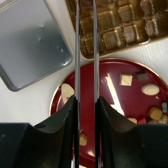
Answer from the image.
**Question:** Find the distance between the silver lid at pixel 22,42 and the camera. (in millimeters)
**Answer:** The depth is 334 mm.

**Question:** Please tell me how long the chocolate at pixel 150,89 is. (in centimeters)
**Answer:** 3.9 cm.

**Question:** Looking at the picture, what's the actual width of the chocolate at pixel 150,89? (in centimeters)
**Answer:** 2.7 cm, roughly.

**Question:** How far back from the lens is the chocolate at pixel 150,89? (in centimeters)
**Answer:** The chocolate at pixel 150,89 sits about 32.2 cm away.

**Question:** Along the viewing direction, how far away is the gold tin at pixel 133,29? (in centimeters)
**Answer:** Around 29.8 cm.

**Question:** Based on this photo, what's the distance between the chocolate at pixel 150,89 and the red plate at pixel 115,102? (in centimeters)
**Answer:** Approximately 8.6 cm.

